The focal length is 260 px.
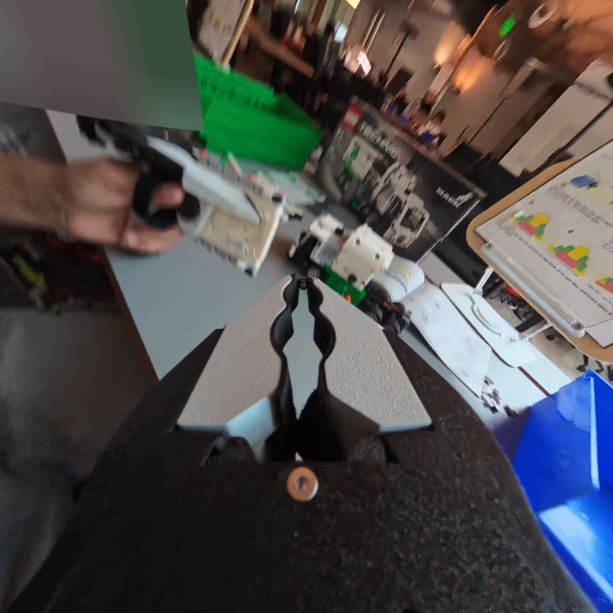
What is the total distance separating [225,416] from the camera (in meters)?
0.07

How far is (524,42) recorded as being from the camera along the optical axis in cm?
465.7

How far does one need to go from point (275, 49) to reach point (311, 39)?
2090 mm

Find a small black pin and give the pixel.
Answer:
(303, 283)

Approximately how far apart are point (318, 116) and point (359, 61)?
116.0 centimetres

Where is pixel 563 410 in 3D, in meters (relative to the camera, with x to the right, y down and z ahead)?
(0.349, 0.141, 0.349)

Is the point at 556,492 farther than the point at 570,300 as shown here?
No

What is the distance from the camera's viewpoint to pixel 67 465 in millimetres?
275

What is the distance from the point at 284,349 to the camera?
295mm

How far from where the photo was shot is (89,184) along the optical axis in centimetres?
22.1

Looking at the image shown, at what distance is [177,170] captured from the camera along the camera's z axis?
7.74 inches

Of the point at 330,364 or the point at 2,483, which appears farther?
the point at 2,483

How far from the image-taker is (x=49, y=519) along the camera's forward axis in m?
0.24

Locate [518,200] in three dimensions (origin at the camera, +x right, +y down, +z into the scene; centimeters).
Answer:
(42.2, -21.0, 51.2)

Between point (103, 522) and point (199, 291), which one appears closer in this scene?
point (103, 522)

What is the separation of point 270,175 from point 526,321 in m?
2.08

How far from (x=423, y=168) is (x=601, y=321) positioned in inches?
15.52

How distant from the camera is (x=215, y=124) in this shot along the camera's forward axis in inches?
19.38
